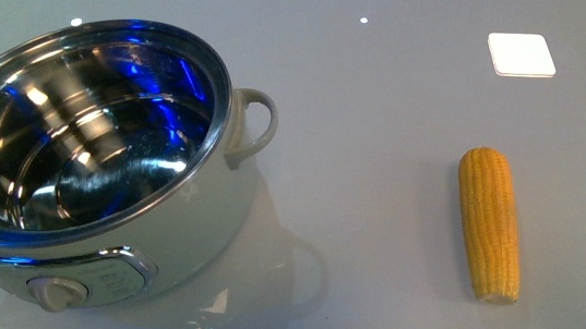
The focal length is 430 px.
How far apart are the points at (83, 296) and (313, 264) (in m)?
0.199
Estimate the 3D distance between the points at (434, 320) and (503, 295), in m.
0.067
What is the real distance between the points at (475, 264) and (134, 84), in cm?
35.9
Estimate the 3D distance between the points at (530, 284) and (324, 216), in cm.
21.3
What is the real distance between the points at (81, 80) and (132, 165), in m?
0.101
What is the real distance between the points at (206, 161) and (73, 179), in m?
0.185
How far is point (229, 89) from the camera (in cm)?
36.8
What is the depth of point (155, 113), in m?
0.432
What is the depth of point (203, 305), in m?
0.454
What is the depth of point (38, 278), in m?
0.299
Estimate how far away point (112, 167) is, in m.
0.430
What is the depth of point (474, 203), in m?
0.414
